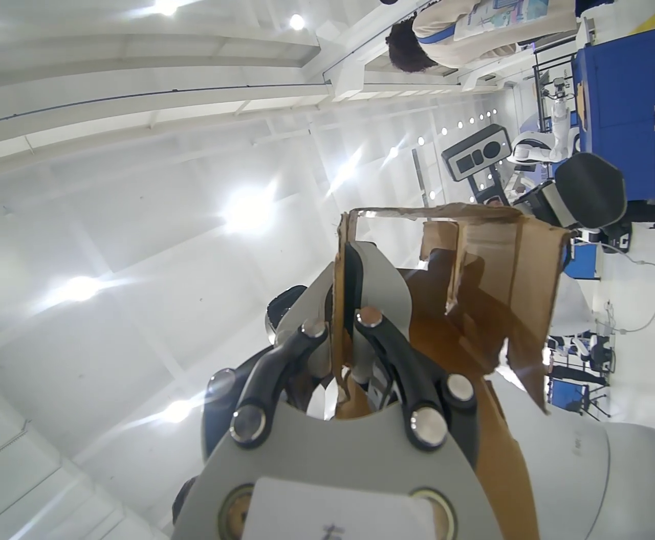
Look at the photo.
What's the depth to the surface at column 191, row 232, in feet? Reply in plain English. Roughly 12.1 ft from the viewpoint.
What's the depth to the surface at column 345, row 81, in feet? Reply in plain English. Roughly 14.1 ft from the viewpoint.
What's the depth to the surface at column 586, row 448, in feet? Reply in plain English. Roughly 1.0 ft from the viewpoint.
What's the depth to the surface at column 156, row 192, in feet? Reply in plain English. Roughly 11.3 ft from the viewpoint.
What's the depth to the surface at column 195, row 172, in feet? Reply in plain English. Roughly 12.2 ft from the viewpoint.
What's the depth to the surface at column 121, row 471, in feet? Reply in plain English. Roughly 9.9 ft from the viewpoint.
How far back from the lens is the surface at column 311, row 32, in feet? Reply in plain English. Maybe 13.4 ft.
